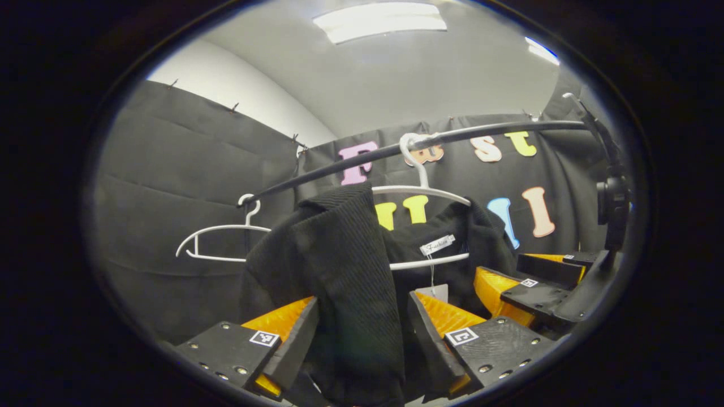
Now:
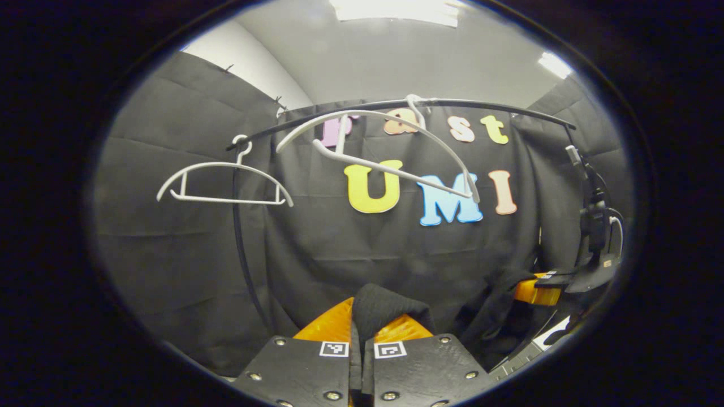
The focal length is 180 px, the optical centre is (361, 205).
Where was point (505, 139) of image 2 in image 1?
[533, 149]
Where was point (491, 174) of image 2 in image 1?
[524, 194]
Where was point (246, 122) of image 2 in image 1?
[264, 166]
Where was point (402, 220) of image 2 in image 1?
hidden
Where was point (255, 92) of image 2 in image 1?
[269, 132]
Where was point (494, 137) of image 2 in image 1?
[521, 149]
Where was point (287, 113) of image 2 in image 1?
[306, 152]
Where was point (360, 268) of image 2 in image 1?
hidden
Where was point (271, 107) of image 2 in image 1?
[289, 146]
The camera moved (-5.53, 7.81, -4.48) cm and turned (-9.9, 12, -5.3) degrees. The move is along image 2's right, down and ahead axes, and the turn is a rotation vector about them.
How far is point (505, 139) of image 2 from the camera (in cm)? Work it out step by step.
Same point in image 1: (533, 149)
Lens distortion: too large to triangulate
Depth: about 78.8 cm
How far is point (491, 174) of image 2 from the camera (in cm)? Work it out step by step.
Same point in image 1: (524, 194)
Lens distortion: too large to triangulate
Depth: about 76.6 cm
